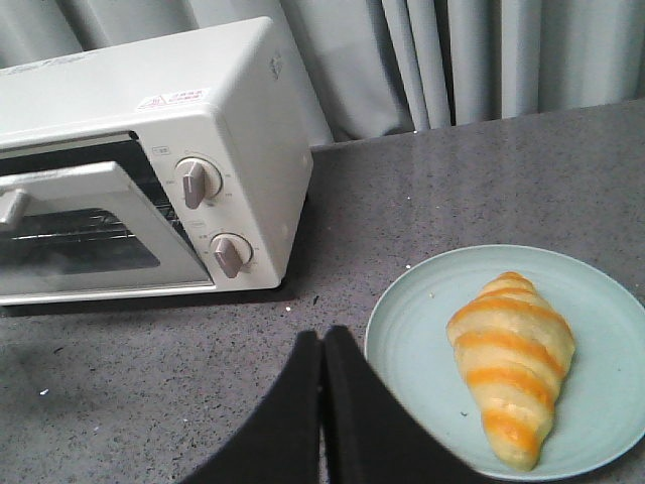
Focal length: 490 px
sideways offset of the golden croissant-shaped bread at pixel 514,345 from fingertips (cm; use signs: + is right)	12.6
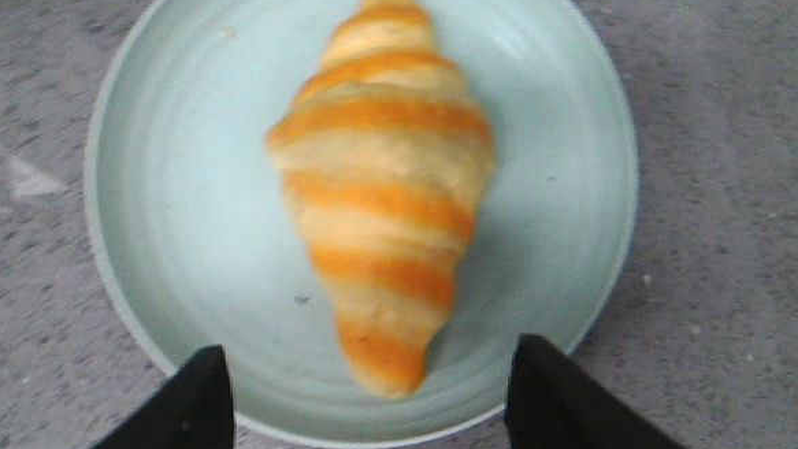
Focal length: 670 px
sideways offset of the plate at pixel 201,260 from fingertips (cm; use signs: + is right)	-6.6
